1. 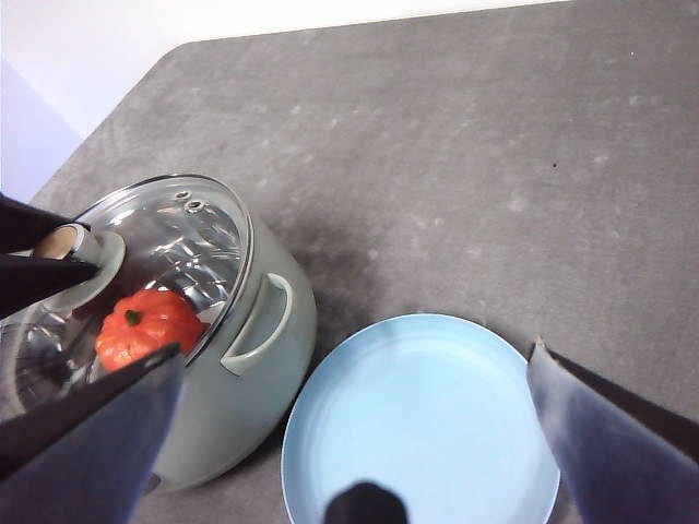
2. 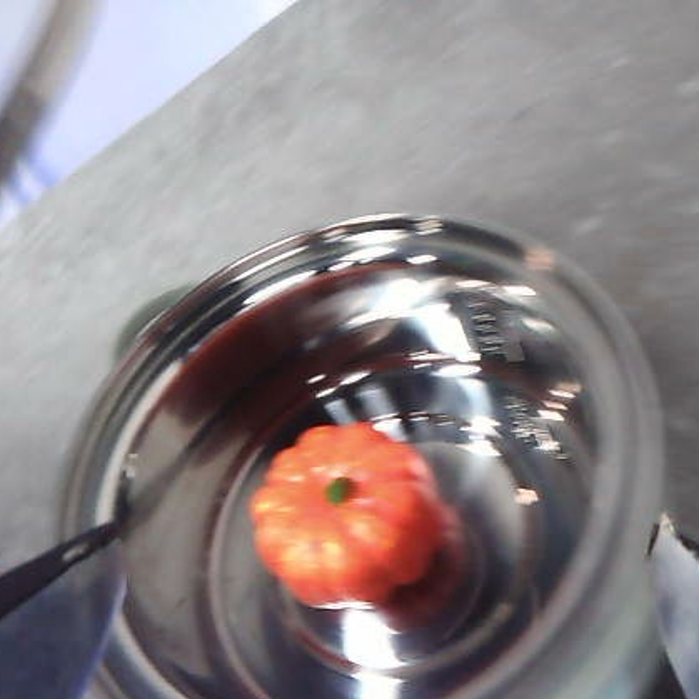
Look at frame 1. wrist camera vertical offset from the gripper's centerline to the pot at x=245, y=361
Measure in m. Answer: down 0.106 metres
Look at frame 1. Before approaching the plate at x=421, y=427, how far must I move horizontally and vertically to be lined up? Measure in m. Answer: right 0.048 metres; down 0.180 metres
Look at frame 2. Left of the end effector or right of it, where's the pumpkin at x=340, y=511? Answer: left
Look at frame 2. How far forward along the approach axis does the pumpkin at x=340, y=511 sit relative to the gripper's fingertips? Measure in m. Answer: 0.150 metres
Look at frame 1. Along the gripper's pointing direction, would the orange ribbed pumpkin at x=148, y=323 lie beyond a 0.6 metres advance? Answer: no
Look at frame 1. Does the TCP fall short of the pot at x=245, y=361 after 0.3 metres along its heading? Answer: no
